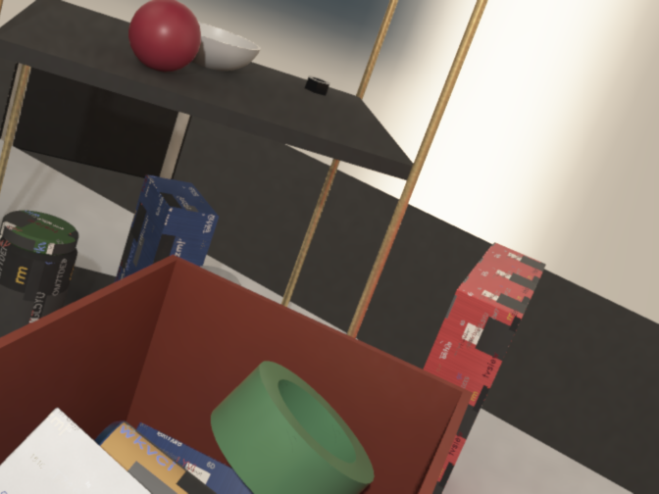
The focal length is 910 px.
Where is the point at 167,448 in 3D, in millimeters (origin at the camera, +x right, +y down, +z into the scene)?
(-118, 147, 662)

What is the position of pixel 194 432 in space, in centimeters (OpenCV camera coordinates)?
(-11.2, 15.4, 75.3)

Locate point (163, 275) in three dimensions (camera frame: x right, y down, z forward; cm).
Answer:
(-13.0, 2.3, 71.1)

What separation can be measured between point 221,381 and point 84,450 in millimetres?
294

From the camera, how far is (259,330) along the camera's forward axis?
28.19 inches

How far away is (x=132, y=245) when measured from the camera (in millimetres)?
1067

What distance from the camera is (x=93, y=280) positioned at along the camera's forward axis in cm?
112.2

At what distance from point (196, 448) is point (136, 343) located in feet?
0.35

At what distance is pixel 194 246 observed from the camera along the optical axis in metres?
1.02

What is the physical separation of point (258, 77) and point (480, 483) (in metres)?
0.51

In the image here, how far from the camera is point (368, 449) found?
71.0 centimetres

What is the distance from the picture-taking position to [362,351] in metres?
0.69

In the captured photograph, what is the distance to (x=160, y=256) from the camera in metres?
1.00

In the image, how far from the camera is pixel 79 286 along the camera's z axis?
109.4cm

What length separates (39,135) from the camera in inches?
83.84

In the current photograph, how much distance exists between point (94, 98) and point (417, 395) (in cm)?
163.6
